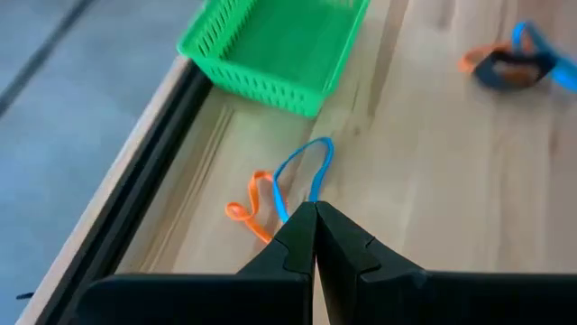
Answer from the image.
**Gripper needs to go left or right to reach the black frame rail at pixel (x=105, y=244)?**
left

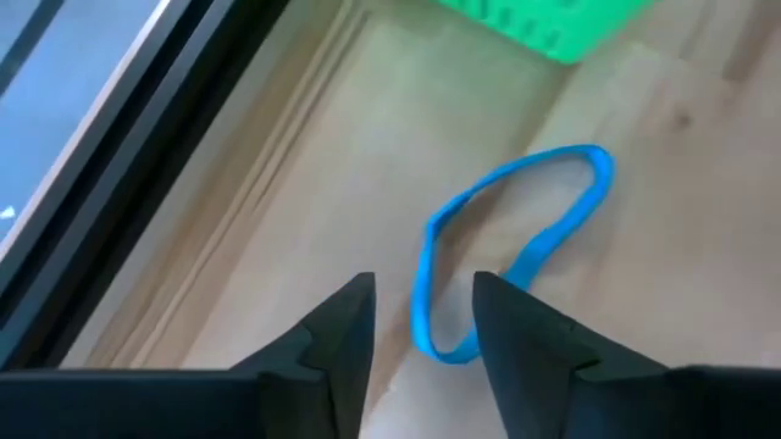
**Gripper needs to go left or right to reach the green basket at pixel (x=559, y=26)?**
right

